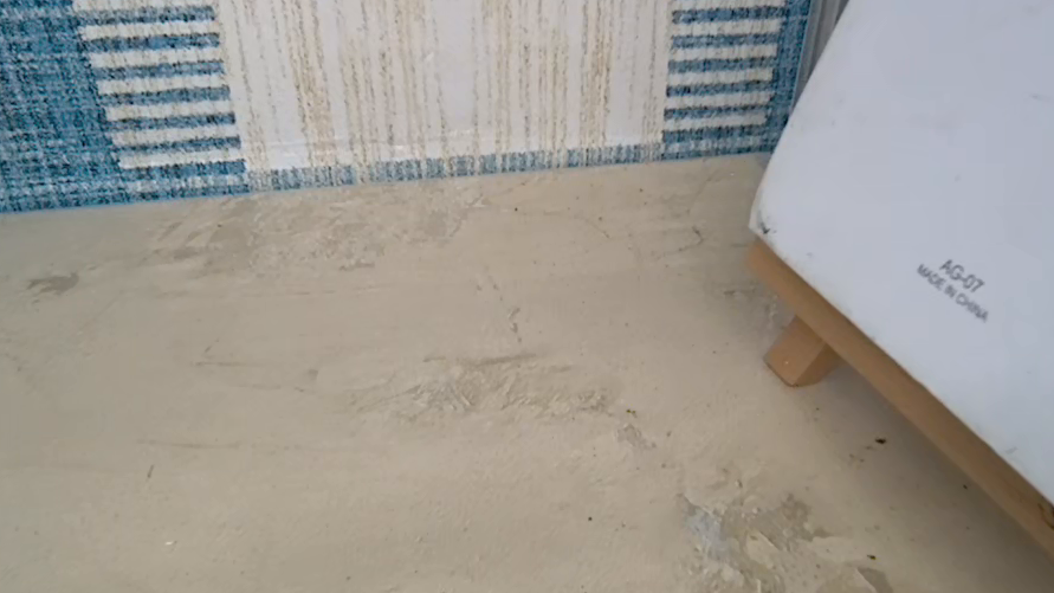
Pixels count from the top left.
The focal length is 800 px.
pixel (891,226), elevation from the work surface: 92 mm
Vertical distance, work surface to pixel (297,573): 0 mm
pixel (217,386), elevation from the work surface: 0 mm
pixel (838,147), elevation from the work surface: 101 mm
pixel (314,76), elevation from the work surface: 50 mm
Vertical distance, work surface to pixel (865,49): 126 mm
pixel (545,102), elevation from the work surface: 30 mm
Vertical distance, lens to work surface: 204 mm
